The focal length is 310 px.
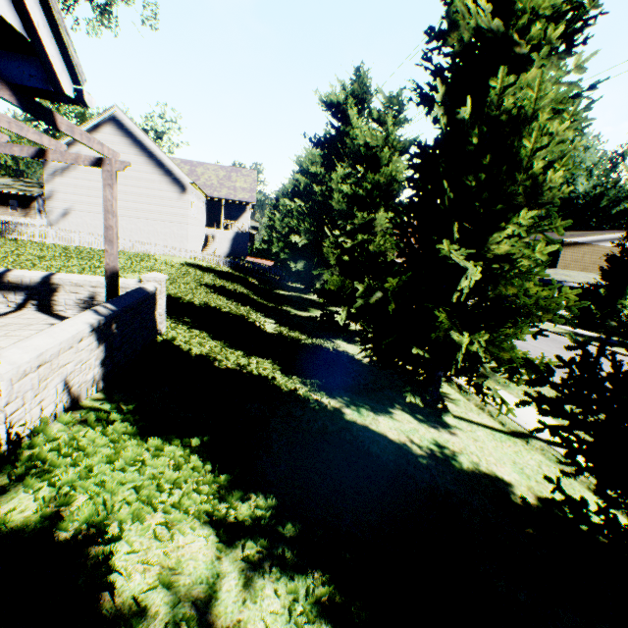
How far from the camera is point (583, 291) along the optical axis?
71.2 ft

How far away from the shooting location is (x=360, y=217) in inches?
441

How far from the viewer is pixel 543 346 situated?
15.3 m

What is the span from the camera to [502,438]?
6.76 meters

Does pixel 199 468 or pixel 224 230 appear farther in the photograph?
pixel 224 230

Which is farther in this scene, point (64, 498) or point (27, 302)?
point (27, 302)

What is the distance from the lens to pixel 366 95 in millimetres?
15320

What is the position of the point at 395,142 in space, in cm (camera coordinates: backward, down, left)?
(-1088, -593, -284)

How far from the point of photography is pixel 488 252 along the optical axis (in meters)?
5.97

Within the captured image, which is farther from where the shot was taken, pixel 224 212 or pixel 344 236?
pixel 224 212

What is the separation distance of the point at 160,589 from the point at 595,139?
68486 mm

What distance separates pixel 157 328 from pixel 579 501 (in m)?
7.71

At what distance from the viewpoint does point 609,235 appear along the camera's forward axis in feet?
108

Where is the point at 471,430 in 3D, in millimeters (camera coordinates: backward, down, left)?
(-6926, 2565, -3474)

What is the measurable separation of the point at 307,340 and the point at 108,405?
7695mm

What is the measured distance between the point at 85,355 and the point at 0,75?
2.95 meters

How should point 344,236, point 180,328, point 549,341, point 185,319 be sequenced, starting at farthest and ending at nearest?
1. point 549,341
2. point 344,236
3. point 185,319
4. point 180,328

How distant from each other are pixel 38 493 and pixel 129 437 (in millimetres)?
757

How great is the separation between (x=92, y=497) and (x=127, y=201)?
1105 inches

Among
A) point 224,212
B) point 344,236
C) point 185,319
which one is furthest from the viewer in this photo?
point 224,212

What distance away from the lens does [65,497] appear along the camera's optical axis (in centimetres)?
220

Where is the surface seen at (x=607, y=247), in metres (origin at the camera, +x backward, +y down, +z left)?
(-33.94, -7.16, -31.76)

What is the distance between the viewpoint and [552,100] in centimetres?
486
